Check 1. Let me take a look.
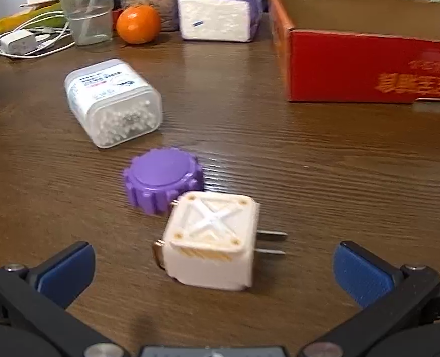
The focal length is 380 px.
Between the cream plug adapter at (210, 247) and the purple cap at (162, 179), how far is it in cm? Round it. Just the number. 8
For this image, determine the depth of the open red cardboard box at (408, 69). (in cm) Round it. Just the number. 31
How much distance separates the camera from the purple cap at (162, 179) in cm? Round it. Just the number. 24
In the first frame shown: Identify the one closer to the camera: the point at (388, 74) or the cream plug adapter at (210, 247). cream plug adapter at (210, 247)
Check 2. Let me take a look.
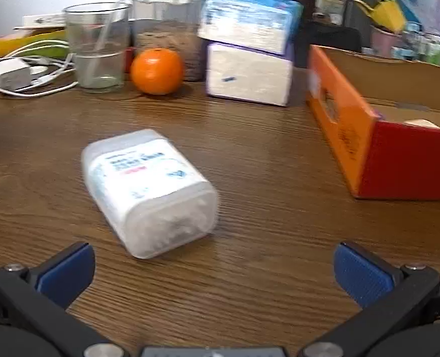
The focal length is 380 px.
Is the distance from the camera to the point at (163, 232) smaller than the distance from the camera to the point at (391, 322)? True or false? false
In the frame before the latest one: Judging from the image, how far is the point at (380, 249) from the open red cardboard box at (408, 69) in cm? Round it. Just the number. 20
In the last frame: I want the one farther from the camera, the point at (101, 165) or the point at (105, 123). point at (105, 123)
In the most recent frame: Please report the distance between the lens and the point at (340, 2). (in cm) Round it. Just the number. 380
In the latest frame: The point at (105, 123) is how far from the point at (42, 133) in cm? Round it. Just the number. 7
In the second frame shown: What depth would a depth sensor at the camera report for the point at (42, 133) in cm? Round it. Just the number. 35
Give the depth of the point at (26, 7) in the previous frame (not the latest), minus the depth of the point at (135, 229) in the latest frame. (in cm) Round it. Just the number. 42
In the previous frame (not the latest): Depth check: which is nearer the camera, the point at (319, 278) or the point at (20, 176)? point at (319, 278)
